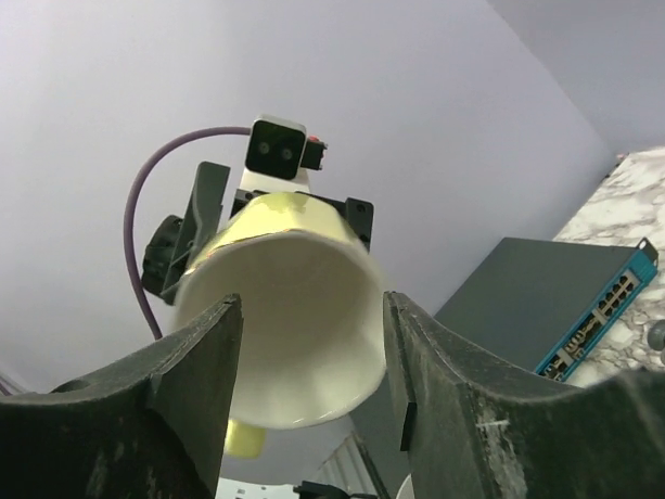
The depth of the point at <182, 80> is 69 centimeters.
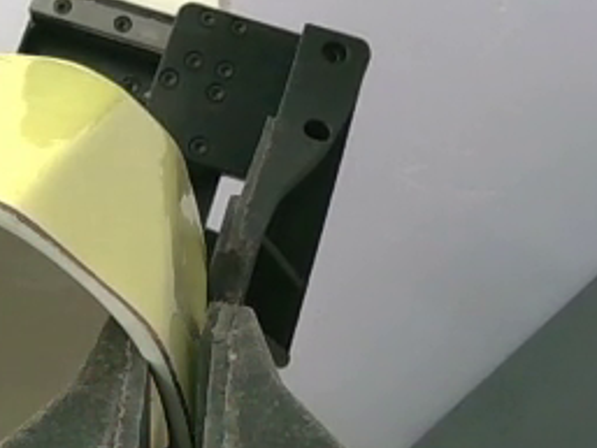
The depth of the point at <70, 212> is 12 centimeters.
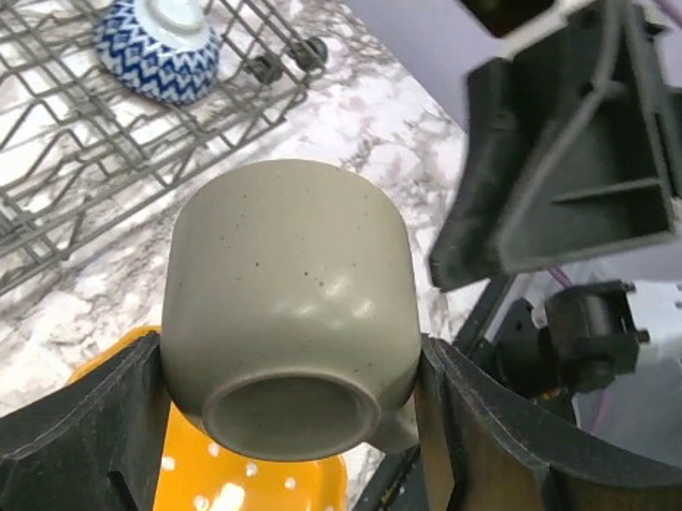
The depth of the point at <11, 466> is 7 centimeters.
